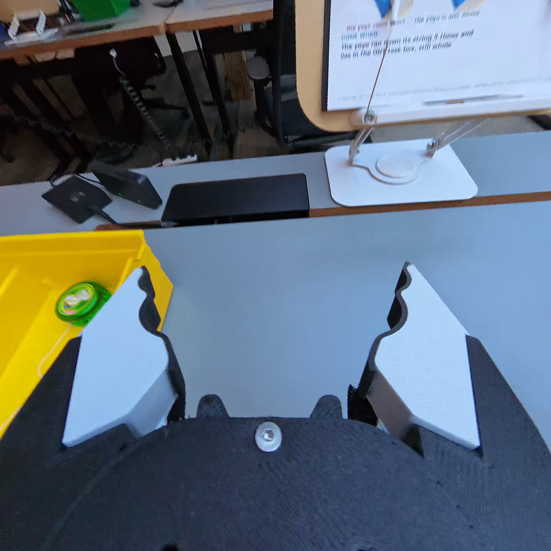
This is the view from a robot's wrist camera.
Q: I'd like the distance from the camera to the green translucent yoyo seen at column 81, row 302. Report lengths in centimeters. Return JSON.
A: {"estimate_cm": 28.9}
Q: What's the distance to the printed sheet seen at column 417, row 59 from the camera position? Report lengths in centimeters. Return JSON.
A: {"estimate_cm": 22.9}
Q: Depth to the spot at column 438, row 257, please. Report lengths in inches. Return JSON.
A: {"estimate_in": 12.2}
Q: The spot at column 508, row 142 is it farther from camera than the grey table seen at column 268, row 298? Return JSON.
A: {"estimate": true}
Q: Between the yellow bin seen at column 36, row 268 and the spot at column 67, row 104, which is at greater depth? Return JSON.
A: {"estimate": "spot at column 67, row 104"}
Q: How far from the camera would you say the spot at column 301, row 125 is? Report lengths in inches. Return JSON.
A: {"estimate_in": 42.3}
